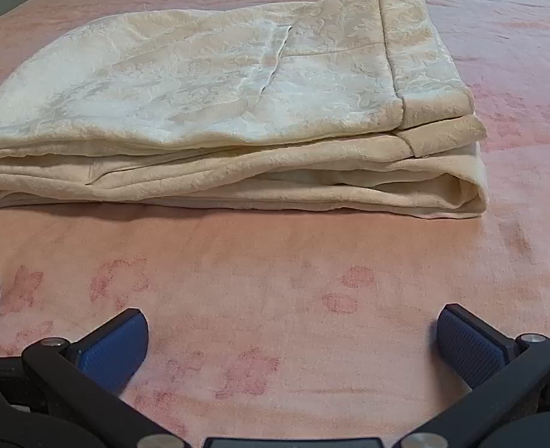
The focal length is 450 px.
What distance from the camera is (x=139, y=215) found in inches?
7.41

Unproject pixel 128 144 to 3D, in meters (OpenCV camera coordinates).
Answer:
(-0.060, -0.032, 0.176)

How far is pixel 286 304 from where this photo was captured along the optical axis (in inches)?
5.91

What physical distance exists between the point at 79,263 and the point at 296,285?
0.087m

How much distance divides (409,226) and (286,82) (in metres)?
0.102

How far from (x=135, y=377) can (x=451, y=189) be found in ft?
0.468

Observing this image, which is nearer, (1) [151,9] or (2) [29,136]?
(2) [29,136]

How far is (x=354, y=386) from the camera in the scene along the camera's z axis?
0.408 feet

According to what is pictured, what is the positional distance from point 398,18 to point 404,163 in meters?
0.131

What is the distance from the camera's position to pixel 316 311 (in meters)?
0.147

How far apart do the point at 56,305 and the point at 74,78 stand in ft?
0.565

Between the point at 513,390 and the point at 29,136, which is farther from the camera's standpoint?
the point at 29,136

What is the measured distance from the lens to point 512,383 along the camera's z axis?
0.070 metres

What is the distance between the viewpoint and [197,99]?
0.697ft

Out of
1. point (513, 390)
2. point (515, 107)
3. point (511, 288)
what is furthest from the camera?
point (515, 107)

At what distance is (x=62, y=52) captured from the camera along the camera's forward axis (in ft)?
0.904

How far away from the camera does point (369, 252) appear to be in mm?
167

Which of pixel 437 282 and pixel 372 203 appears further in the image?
pixel 372 203

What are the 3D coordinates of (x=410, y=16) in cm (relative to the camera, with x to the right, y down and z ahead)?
(8.3, -12.8, 25.0)

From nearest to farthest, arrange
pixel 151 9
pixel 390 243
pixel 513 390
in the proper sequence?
1. pixel 513 390
2. pixel 390 243
3. pixel 151 9

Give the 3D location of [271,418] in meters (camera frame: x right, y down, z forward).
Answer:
(-0.001, 0.054, 0.118)

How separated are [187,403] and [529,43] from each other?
42.6cm

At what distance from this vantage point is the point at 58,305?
15.2 cm
